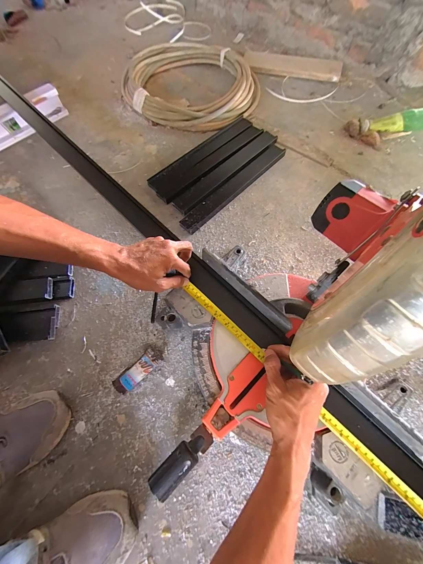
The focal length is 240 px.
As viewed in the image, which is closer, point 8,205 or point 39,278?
point 8,205

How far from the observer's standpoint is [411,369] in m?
0.461

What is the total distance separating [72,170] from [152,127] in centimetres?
27.8

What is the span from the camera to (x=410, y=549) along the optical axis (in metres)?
0.361

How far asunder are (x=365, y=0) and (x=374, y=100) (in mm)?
263

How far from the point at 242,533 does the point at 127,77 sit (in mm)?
1142

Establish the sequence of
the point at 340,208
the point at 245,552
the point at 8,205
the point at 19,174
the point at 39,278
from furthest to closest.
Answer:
the point at 19,174 > the point at 39,278 > the point at 340,208 > the point at 8,205 > the point at 245,552

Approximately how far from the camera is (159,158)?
682mm

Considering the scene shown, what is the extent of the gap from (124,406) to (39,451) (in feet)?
0.463

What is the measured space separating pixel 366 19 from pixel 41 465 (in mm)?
1399

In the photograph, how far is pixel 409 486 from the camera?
32.1cm

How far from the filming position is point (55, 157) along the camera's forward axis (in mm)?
685

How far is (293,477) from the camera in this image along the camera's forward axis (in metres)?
0.260

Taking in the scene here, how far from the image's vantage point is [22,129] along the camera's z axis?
71.0 cm

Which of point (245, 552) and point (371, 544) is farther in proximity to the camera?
point (371, 544)

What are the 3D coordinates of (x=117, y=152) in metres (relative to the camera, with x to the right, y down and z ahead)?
(-0.283, -0.389, 0.707)

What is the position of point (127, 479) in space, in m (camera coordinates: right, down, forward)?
(-0.141, 0.333, 0.396)

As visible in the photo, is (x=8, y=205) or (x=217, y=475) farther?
(x=217, y=475)

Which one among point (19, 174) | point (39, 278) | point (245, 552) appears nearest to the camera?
point (245, 552)

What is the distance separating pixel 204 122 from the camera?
71.2 cm

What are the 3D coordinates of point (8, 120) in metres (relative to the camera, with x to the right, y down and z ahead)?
(-0.587, -0.466, 0.680)

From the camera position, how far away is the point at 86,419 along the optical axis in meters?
0.432

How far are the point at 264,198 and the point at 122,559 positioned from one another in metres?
0.734
